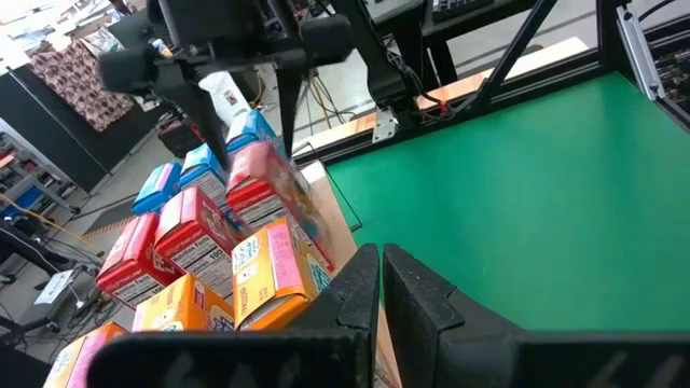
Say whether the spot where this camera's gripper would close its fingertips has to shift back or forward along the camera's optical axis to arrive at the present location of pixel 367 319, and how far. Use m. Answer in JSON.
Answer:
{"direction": "back", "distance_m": 0.048}

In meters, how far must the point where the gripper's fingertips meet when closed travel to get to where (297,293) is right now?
0.07

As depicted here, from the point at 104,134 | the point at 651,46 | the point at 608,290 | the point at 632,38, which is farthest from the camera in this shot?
the point at 104,134

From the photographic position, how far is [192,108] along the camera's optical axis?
0.27 meters

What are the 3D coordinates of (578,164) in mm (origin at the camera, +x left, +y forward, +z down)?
(-320, 482, -46)

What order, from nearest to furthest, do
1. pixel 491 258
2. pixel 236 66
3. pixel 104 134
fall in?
pixel 236 66
pixel 491 258
pixel 104 134

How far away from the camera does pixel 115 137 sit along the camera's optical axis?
5.29 metres

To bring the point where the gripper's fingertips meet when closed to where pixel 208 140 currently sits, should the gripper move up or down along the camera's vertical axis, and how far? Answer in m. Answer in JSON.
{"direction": "up", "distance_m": 0.065}

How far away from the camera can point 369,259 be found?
91 mm

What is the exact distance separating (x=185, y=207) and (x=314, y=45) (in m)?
0.17

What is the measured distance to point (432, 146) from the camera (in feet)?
2.19

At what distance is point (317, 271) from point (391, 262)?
135 mm

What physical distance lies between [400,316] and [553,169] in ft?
1.66

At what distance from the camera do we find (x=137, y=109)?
221.58 inches

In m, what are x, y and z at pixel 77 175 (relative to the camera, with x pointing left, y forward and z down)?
(3.716, 4.743, -0.306)

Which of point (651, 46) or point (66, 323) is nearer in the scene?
point (651, 46)

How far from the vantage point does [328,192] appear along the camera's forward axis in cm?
44.6

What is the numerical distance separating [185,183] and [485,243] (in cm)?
37.2

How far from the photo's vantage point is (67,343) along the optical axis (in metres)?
2.39

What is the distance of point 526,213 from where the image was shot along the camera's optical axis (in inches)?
18.21

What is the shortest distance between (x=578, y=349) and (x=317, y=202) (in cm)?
41.1

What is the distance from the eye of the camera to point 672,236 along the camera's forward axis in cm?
36.1

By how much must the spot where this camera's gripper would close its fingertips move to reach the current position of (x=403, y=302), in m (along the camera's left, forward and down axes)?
(-0.002, -0.033, 0.004)

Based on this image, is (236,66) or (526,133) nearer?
(236,66)

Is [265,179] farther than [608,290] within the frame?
No

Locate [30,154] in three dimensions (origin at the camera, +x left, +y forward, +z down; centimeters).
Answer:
(409.0, 445.7, -55.1)

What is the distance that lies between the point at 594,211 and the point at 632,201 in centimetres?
4.1
